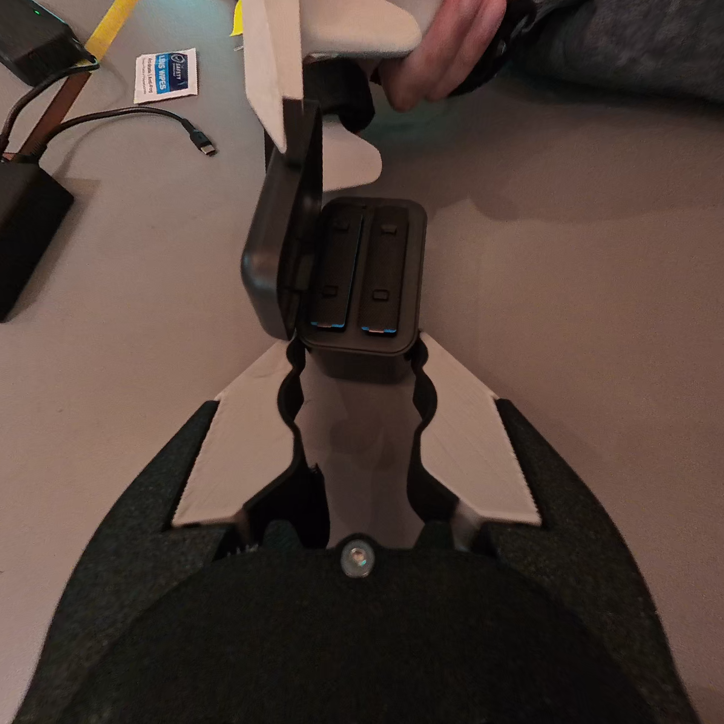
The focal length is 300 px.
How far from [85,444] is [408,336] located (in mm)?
178

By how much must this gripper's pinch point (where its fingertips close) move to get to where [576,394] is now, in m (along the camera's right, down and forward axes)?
(0.108, 0.031, 0.000)

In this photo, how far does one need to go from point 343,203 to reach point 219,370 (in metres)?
0.110

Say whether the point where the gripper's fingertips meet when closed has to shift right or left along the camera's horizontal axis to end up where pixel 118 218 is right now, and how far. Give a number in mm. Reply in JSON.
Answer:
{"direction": "left", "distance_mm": 168}

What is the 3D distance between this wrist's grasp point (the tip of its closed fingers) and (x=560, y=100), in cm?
23.5

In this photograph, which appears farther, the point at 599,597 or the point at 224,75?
the point at 224,75

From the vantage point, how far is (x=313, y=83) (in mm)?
148

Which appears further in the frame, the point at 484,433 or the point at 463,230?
the point at 463,230

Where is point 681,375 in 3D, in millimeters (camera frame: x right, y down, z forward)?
(161, 7, 153)

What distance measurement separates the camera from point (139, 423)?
0.531ft

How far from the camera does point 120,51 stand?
10.70 inches

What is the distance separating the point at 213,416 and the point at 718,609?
0.207m

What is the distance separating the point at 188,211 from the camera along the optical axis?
0.207 m

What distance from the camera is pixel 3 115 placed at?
252mm

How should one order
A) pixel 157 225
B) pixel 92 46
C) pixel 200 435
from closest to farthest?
1. pixel 200 435
2. pixel 157 225
3. pixel 92 46

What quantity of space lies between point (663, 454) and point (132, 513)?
0.670 feet

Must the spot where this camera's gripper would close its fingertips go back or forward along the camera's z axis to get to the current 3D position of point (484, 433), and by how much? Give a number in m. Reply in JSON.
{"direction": "back", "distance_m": 0.072}

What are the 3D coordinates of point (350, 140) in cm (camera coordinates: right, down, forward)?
(-0.6, -11.9, 16.2)

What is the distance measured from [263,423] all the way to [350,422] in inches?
3.02

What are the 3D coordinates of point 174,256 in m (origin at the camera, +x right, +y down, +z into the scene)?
(-0.121, -0.068, 0.196)

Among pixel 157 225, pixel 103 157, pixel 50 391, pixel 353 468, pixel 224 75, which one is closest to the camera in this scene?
pixel 353 468

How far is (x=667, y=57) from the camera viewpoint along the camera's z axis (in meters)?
0.178

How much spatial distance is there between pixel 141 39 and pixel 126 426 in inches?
13.95

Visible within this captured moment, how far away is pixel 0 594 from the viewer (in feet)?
0.458

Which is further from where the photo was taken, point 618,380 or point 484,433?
point 618,380

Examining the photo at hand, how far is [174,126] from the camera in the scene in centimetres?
23.6

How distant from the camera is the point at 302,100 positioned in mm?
91
